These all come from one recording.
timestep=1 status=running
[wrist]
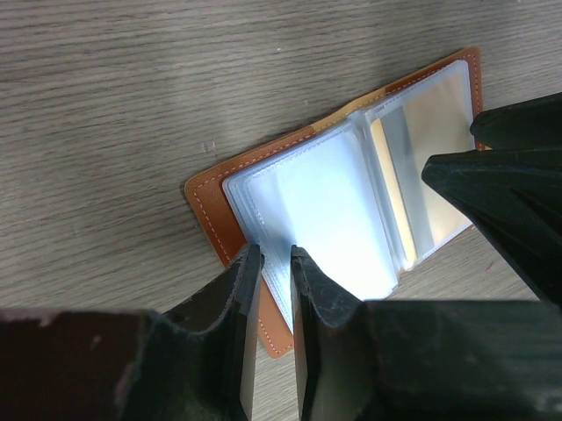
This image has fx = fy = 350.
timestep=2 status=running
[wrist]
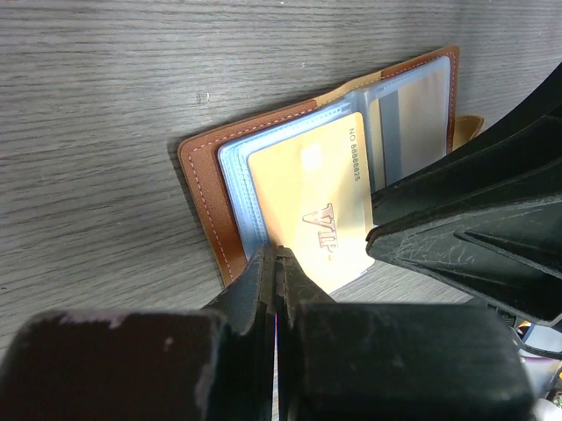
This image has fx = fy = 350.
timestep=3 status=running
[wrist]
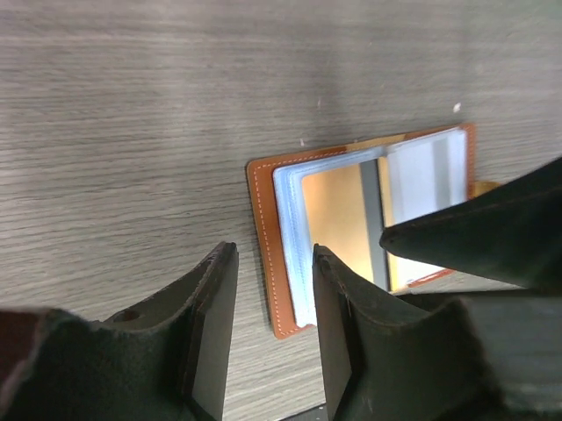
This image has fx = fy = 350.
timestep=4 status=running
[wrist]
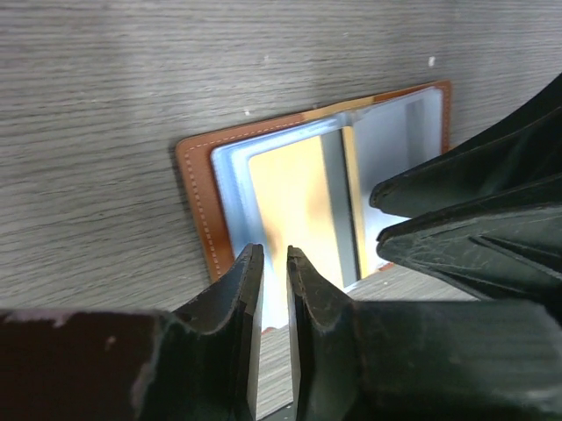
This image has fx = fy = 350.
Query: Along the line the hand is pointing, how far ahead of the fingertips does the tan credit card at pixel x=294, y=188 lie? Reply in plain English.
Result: 2.8 cm more.
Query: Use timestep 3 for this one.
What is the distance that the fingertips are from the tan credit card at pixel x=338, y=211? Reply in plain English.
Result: I'd put it at 5.8 cm.
